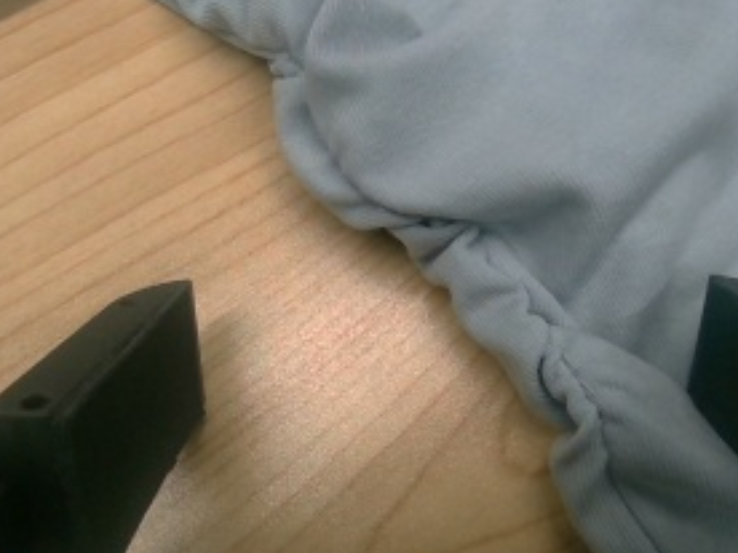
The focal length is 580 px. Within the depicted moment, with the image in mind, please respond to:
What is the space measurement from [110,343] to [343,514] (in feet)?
0.164

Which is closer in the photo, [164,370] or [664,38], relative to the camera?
[164,370]

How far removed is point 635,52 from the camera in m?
0.101

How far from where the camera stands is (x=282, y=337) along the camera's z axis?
108mm

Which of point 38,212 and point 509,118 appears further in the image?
point 38,212

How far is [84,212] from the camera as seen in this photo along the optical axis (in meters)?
0.116

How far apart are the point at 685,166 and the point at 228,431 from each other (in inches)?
3.58

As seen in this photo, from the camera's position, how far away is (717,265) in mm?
93

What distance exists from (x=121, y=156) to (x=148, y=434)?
0.068 m

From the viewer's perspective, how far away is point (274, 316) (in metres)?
0.109

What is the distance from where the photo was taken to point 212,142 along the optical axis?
120 millimetres

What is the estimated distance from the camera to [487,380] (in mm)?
104

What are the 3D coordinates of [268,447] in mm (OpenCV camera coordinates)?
(-17, 30, 102)

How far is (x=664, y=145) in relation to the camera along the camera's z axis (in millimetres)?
95

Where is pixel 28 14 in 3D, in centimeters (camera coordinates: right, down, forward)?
(-7.7, -5.9, 13.2)

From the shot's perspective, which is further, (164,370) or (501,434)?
(501,434)

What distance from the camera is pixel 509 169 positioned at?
0.296 feet

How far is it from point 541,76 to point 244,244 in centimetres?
6.2

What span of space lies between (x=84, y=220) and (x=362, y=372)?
63 millimetres

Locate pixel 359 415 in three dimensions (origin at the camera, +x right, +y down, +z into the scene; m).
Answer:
(-0.002, 0.025, 0.103)

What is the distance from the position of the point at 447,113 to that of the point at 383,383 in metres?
0.048
